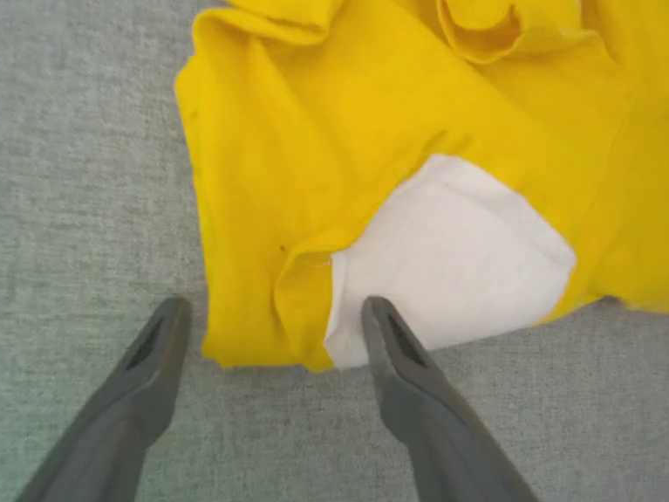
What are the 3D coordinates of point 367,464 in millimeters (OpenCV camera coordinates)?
(9, 57, 117)

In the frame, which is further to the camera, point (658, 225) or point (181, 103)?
point (658, 225)

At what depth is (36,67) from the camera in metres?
0.094

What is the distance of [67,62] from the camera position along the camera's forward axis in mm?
97

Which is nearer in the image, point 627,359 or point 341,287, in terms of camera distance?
point 341,287

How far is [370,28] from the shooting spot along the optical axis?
118 millimetres

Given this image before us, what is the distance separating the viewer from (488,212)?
11.5 cm

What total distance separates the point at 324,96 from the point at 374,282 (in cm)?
5.1

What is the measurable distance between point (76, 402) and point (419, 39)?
0.124 m

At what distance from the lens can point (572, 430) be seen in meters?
0.147

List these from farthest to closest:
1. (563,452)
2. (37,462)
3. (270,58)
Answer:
(563,452) → (270,58) → (37,462)

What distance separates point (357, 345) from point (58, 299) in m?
0.069

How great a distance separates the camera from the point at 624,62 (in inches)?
6.61

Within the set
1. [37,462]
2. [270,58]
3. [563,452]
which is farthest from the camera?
[563,452]

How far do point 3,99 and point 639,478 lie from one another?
9.02 inches

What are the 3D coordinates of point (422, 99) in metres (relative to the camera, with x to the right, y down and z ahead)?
(0.024, -0.041, 0.119)

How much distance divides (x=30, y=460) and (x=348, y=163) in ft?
0.320

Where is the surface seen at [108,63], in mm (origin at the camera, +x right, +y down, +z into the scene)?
(-56, -47, 101)

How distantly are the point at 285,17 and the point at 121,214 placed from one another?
60 mm

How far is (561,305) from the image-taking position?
0.129 m

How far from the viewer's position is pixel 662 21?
0.201 metres

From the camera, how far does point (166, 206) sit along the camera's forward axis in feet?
0.325

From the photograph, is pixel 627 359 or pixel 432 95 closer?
pixel 432 95
